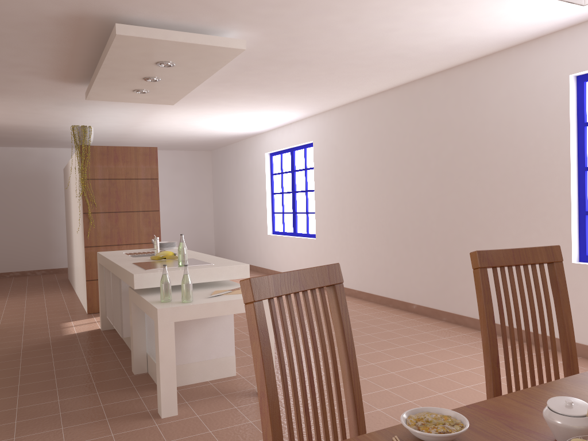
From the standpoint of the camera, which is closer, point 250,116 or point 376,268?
point 376,268

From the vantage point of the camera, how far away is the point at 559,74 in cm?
394

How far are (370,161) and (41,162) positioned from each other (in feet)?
23.2

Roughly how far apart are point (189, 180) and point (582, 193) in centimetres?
877

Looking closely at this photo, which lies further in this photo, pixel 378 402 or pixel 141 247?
pixel 141 247

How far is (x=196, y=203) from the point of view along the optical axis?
37.6 ft

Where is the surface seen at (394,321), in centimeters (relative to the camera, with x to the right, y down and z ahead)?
(102, 103, 518)

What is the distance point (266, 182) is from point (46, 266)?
15.9 feet

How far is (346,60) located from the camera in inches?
179

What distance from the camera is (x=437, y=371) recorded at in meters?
3.63

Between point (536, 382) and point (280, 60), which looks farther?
point (280, 60)

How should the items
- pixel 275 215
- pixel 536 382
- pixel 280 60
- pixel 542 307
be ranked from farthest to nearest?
pixel 275 215 > pixel 280 60 > pixel 536 382 > pixel 542 307

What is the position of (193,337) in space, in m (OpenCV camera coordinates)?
(-0.70, 0.81, 3.54)

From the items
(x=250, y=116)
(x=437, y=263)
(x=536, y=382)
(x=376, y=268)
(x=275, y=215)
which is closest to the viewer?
(x=536, y=382)

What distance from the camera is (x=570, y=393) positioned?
1.25 m

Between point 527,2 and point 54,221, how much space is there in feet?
30.8

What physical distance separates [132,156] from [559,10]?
15.6ft

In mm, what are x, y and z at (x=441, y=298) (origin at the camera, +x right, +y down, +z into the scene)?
(1506, 799, 5188)

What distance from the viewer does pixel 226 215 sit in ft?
35.6

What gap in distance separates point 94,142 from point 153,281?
6.96 metres

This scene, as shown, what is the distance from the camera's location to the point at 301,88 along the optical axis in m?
5.58

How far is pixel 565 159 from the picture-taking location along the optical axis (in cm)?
392

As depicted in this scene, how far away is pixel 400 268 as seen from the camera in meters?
5.76
